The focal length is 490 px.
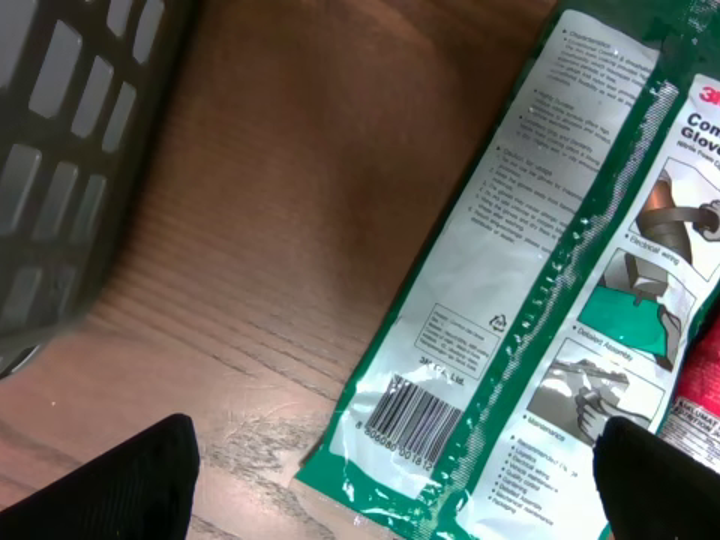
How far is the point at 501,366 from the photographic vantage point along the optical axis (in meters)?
0.22

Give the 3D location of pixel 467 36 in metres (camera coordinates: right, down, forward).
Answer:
(0.054, -0.117, 0.241)

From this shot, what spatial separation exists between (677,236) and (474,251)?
9.2cm

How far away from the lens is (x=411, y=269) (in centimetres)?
23.8

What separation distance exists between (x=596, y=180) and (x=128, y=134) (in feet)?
0.67

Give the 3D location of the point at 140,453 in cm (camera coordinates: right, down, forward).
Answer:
(-3.5, 3.0, 8.1)

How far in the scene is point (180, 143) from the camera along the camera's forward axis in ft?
0.80

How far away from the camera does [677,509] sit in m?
0.07

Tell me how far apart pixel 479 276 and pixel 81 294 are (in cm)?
17.8

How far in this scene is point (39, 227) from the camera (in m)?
0.17

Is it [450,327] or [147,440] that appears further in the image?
[450,327]

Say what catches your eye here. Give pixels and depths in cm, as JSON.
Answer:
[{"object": "green glove package", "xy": [585, 255], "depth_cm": 21.9}]

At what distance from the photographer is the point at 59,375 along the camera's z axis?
243mm

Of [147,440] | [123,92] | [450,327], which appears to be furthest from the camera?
[450,327]

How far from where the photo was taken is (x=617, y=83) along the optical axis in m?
0.22

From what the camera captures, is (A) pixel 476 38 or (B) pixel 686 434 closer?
(B) pixel 686 434

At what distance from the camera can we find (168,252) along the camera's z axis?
24.3 cm

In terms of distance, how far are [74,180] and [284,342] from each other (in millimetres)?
111
